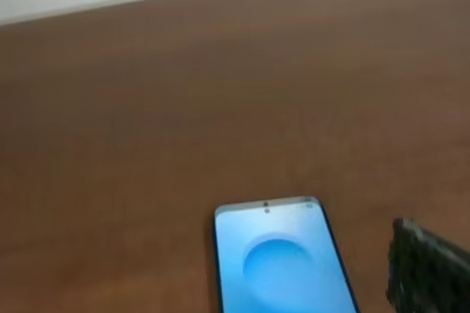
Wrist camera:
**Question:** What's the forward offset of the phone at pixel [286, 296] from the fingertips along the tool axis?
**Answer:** 10.3 cm

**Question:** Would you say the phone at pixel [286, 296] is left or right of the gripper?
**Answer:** right

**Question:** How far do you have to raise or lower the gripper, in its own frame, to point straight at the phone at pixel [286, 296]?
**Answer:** 14.1 cm down

